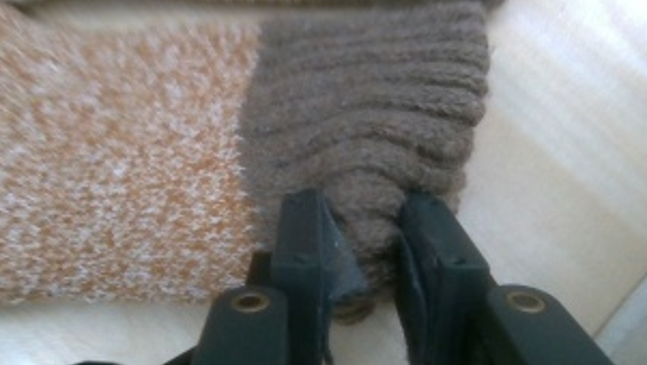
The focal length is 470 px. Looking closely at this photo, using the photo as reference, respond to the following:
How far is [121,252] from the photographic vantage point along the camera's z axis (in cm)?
9.8

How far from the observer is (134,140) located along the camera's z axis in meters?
0.111

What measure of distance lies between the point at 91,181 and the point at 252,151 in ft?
0.120

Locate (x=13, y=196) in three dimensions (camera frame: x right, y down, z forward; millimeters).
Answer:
(-67, 3, 100)

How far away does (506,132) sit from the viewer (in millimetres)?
146

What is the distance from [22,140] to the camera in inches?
4.21

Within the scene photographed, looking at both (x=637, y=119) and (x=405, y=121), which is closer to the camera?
(x=405, y=121)

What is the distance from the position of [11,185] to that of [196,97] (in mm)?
46

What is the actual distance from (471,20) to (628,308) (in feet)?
0.296

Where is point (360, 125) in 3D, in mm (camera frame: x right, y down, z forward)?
(8, -12, 103)

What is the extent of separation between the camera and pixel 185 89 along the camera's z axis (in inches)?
4.76

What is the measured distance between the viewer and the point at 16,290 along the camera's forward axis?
0.094 metres

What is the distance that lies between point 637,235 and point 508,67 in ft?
0.209

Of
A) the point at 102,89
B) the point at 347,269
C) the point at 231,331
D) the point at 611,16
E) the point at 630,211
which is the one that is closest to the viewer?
the point at 231,331

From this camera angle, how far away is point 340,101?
112 mm

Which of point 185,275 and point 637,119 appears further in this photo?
point 637,119

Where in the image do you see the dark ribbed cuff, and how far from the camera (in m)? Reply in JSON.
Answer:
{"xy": [366, 132], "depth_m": 0.102}

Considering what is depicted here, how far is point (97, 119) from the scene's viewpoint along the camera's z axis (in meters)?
0.112
